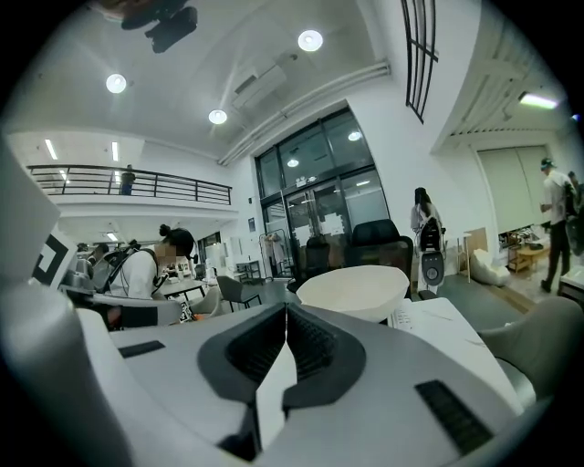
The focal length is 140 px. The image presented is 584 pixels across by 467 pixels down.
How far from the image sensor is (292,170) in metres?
3.945

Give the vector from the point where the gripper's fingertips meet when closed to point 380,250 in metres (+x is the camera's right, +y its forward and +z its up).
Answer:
(0.672, 0.782, -0.047)

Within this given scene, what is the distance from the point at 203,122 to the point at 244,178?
2397mm

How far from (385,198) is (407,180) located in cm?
58.7

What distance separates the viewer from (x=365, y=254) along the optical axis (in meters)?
0.957

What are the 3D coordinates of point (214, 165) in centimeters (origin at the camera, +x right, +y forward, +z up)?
(-279.6, 449.0, 268.1)

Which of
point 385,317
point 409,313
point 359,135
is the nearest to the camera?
point 385,317

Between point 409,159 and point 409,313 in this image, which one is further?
point 409,159

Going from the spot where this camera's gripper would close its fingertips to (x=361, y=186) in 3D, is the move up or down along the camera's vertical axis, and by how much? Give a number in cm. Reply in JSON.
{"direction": "up", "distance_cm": 122.0}

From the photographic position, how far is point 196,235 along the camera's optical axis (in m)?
6.319

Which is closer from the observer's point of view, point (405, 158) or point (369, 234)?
point (369, 234)

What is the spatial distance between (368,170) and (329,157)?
1068mm

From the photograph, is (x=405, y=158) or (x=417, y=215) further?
(x=405, y=158)

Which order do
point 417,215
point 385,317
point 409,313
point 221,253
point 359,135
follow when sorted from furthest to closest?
1. point 221,253
2. point 359,135
3. point 417,215
4. point 409,313
5. point 385,317

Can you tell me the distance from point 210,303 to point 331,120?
4.830m

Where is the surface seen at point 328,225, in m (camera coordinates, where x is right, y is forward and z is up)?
(0.985, 3.327, 0.268)

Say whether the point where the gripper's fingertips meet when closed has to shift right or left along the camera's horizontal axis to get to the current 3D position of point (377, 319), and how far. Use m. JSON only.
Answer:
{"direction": "right", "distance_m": 0.189}

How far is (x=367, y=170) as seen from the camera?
2772 mm

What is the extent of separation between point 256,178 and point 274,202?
1.194m

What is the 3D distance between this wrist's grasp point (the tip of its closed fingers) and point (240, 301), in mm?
1874

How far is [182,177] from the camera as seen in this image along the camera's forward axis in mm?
3423

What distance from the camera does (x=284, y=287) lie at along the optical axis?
3414 millimetres

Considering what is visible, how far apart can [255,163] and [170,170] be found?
9.268ft

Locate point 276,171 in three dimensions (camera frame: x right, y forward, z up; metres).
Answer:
(-0.432, 4.259, 2.123)

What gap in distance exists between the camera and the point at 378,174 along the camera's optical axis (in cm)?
259.2

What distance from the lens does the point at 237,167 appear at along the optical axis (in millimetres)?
4741

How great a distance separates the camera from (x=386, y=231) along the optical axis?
0.883m
